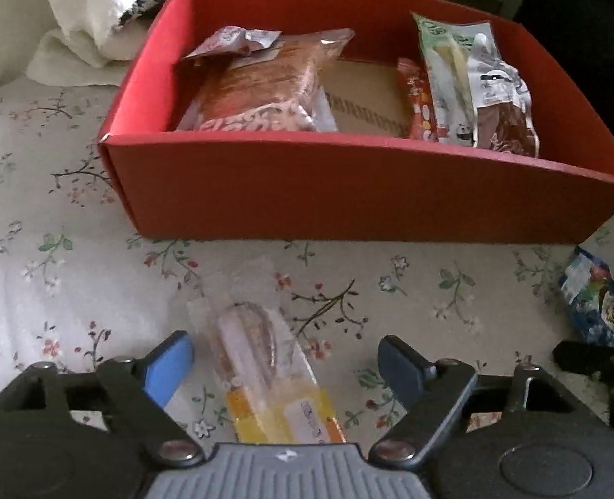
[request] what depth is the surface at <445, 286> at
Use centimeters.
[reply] Close to 18.4 centimetres.
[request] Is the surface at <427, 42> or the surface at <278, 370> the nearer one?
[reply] I'd say the surface at <278, 370>.
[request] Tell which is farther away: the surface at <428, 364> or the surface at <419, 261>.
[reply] the surface at <419, 261>
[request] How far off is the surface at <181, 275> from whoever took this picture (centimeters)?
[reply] The camera is 16.9 centimetres from the surface at <181, 275>.
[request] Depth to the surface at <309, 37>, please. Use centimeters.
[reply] The surface at <309, 37> sits about 21.3 centimetres away.
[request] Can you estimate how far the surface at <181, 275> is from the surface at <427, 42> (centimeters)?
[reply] Around 22.8 centimetres.
